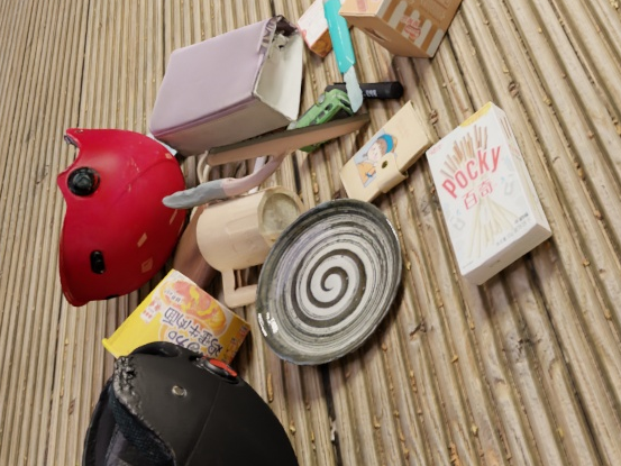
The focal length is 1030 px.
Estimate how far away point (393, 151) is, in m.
1.082
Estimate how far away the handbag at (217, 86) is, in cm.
134.3
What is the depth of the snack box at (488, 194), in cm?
93.1
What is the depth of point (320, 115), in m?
1.185
